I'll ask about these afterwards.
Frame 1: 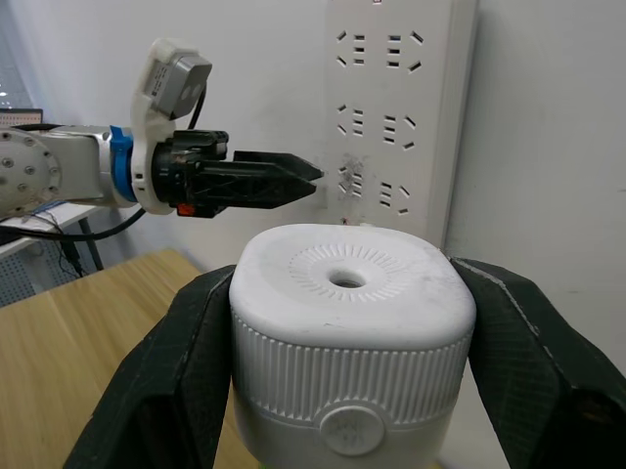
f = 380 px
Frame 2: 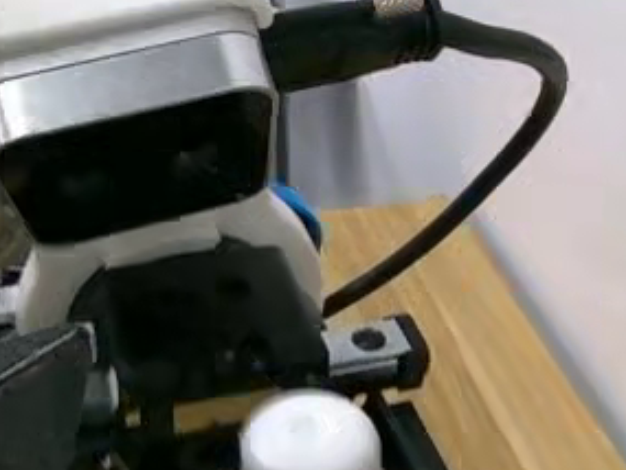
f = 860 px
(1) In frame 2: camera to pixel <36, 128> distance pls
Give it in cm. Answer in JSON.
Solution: {"estimate_cm": 11.1}
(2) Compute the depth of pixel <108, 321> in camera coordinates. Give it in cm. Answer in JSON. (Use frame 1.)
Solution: {"estimate_cm": 48.7}
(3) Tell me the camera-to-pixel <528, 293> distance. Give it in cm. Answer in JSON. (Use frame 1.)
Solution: {"estimate_cm": 7.4}
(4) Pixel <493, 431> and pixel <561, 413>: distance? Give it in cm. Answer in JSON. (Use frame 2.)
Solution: {"estimate_cm": 4.2}
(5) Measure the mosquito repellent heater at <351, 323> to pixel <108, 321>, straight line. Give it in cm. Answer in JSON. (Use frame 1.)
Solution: {"estimate_cm": 50.4}
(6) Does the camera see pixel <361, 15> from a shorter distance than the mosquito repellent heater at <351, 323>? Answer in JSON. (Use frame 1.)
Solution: {"estimate": false}
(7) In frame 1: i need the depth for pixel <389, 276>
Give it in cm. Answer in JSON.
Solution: {"estimate_cm": 9.3}
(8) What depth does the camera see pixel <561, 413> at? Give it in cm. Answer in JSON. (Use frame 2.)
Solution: {"estimate_cm": 47.5}
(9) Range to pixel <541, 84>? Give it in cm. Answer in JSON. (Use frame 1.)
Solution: {"estimate_cm": 16.0}
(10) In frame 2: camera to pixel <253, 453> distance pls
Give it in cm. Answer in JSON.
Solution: {"estimate_cm": 8.5}
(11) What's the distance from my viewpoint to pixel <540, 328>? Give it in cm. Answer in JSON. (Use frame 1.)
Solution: {"estimate_cm": 6.5}
